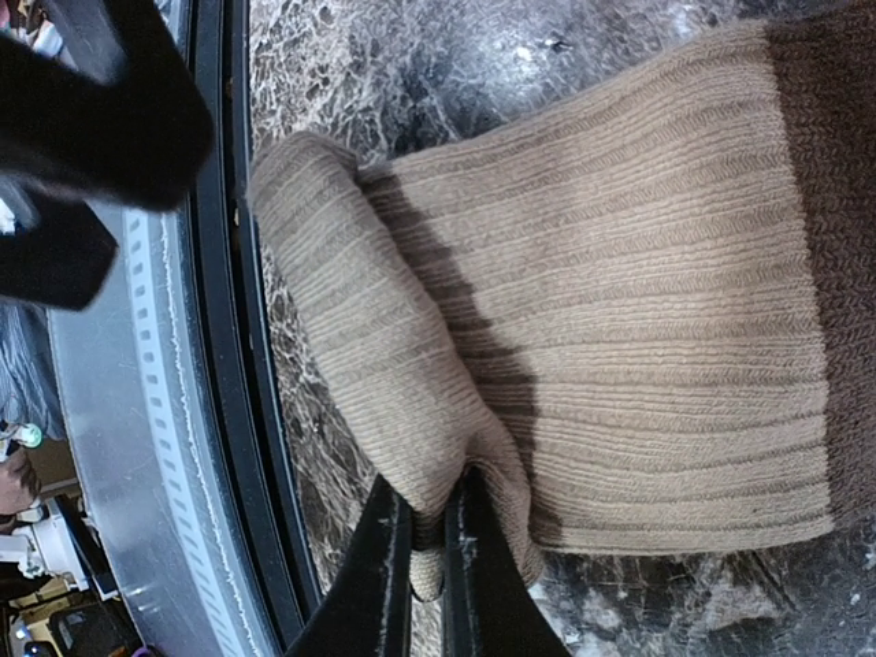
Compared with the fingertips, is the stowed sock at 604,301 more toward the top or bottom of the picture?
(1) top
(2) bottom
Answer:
(1)
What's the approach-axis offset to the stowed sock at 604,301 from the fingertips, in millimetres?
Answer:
10 millimeters
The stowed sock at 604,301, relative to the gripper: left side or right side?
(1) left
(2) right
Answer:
(2)
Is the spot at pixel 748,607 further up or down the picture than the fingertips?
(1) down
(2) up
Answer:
(1)
